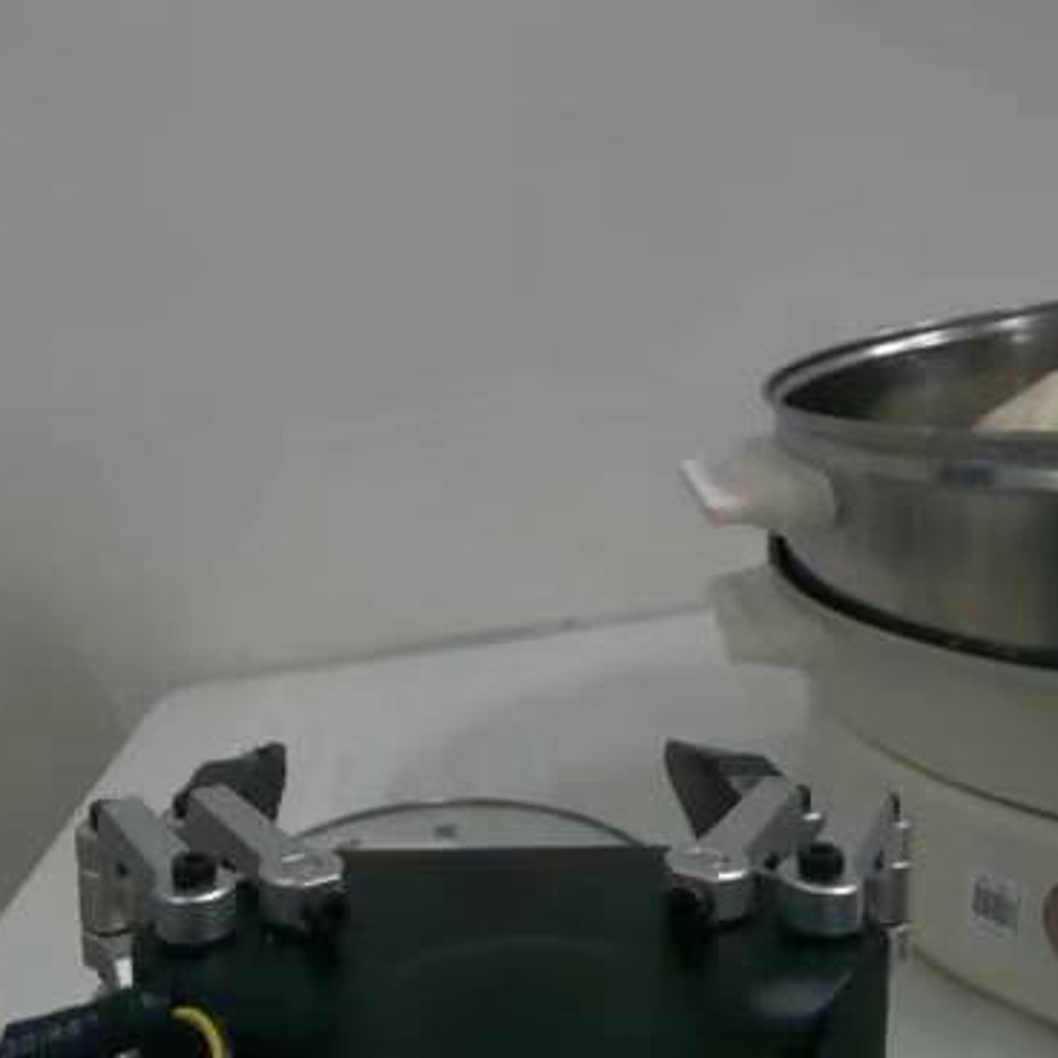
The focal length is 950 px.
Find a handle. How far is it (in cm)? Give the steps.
Position in the image: (760, 490)
Edges: (688, 485), (829, 485)
Apparent size = 829 − 688 = 141 px
Real size ≈ 5.3 cm
Distance = focal length × real size ÷ apparent size = 950 × 5.3 ÷ 141 = 35.7 cm
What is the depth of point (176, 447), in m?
0.736
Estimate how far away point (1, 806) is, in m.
0.841
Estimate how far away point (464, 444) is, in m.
0.723
